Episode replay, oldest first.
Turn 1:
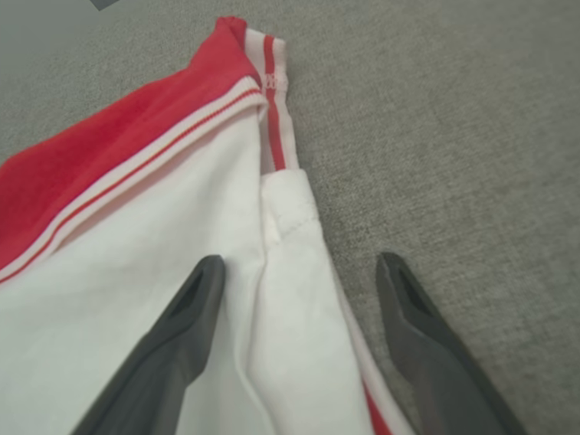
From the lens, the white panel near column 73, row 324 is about 10.4 centimeters away.
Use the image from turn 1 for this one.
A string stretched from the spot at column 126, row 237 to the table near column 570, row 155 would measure 11.7 centimeters.
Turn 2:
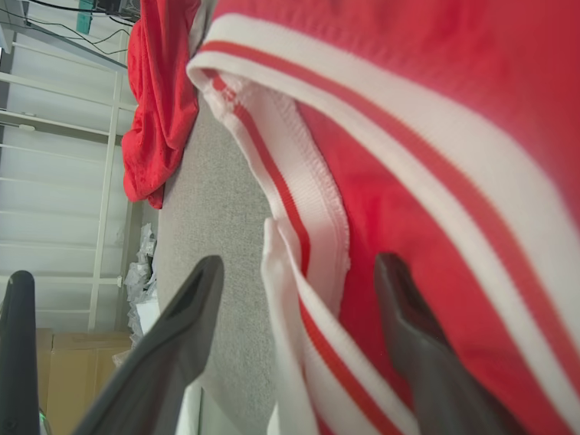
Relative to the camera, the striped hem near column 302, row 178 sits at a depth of 11.4 centimeters.
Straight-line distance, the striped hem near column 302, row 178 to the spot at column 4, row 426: 17.0 centimeters.
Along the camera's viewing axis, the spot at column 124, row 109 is 241.8 centimeters out.
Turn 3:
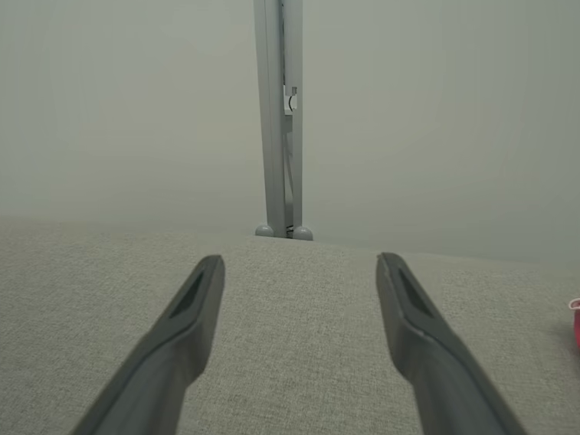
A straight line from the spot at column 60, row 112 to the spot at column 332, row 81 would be 54.6 centimeters long.
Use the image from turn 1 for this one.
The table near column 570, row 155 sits 9.1 centimeters from the camera.
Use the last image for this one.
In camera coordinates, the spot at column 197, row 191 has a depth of 75.1 centimeters.
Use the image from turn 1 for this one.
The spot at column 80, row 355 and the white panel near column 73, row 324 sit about 0.9 centimeters from each other.
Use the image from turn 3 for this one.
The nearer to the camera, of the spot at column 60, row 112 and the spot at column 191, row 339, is the spot at column 191, row 339.
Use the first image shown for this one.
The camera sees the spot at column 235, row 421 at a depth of 8.4 centimeters.
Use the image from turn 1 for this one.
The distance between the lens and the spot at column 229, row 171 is 11.0 centimeters.
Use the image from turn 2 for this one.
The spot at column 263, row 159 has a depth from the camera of 11.5 centimeters.
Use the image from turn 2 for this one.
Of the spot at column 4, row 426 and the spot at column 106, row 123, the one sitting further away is the spot at column 106, row 123.
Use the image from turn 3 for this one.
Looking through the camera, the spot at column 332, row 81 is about 60.9 centimeters away.
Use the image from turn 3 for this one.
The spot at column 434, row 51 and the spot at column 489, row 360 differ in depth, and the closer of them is the spot at column 489, row 360.
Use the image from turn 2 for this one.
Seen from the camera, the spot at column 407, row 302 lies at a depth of 8.1 centimeters.
